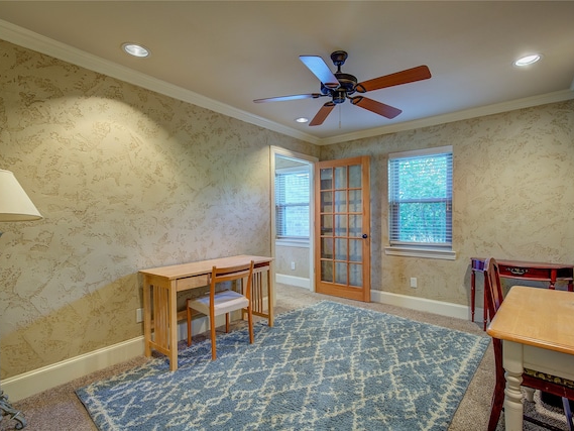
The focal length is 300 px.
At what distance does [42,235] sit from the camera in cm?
211

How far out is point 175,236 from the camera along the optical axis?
288 centimetres

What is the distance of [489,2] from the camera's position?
1.67 meters

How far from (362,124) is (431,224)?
5.20 ft

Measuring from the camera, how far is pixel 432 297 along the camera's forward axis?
3678mm

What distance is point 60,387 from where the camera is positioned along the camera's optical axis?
7.04 feet

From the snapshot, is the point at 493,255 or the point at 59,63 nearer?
the point at 59,63

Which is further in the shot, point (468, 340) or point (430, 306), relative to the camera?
point (430, 306)

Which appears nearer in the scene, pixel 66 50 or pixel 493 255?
pixel 66 50

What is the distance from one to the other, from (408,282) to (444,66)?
2598 mm

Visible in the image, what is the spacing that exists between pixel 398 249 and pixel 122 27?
3.68m

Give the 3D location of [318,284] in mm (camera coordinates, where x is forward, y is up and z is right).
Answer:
(4628, -1078, 494)

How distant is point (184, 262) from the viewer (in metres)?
2.94

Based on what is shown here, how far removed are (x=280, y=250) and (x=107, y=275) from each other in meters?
3.38

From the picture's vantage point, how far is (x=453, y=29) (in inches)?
75.4

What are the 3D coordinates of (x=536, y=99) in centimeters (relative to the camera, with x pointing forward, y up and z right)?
(299, 119, 256)

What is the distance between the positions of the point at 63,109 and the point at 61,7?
0.71 m

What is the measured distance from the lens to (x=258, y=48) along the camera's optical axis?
216cm

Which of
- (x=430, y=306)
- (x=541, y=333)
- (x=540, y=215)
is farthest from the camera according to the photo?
(x=430, y=306)

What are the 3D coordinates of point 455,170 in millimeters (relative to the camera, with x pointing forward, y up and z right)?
(3512, 546, 2028)

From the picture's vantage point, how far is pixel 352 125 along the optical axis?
13.1 feet

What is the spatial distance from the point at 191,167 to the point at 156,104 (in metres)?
0.64

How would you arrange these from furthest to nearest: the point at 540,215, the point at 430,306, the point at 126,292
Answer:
the point at 430,306, the point at 540,215, the point at 126,292
